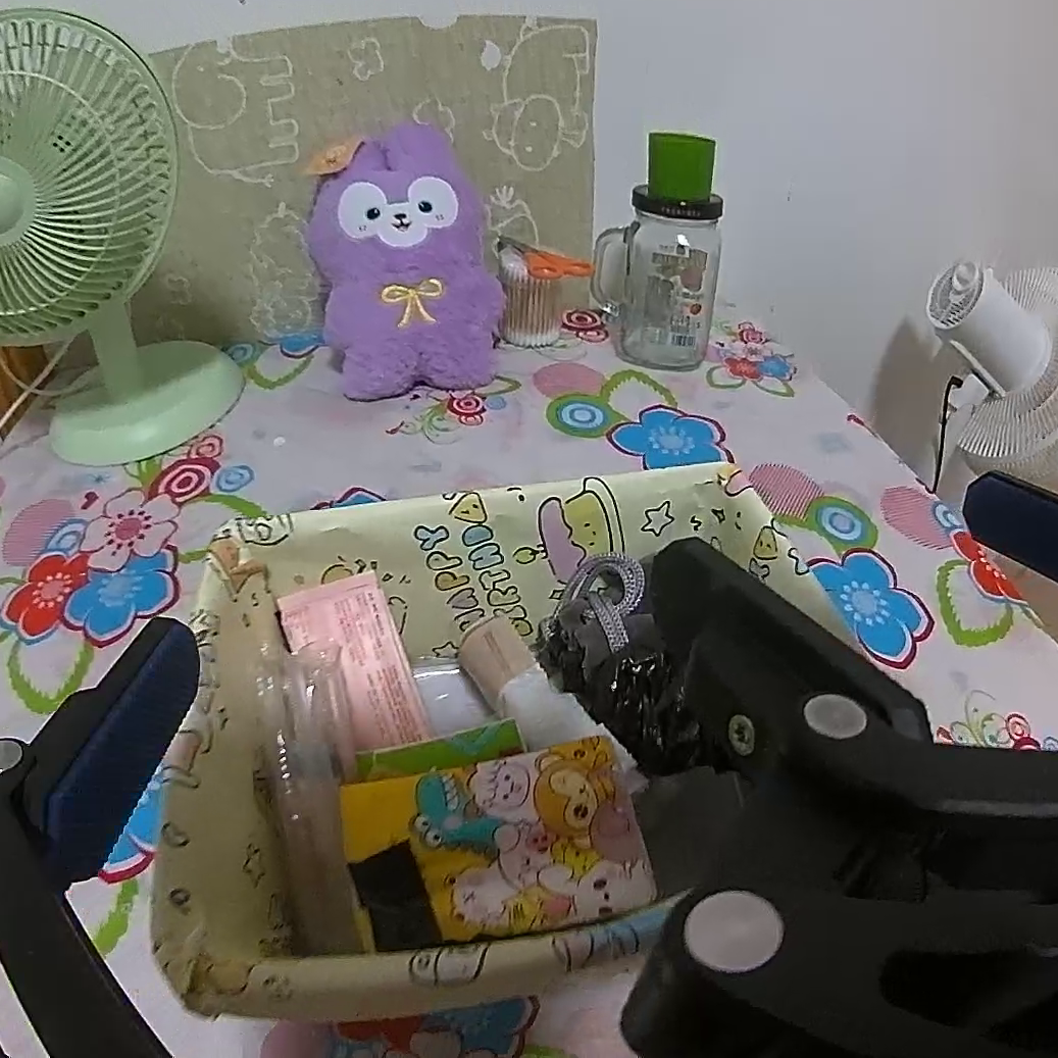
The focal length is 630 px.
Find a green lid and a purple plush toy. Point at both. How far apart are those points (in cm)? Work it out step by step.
Green lid: at (678, 157), depth ≈ 40.9 cm
Purple plush toy: at (395, 231), depth ≈ 44.5 cm
Offset across the image ≈ 21.6 cm
Depth offset = 44.5 - 40.9 = 3.6 cm
Straight-line distance = √(offset across the image² + depth offset²) = √(21.6² + 3.6²) = 21.9 cm
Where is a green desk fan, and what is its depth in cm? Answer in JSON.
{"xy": [27, 143], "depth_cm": 25.6}
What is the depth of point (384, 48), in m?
0.45
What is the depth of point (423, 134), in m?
0.48
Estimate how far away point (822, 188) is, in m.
0.56
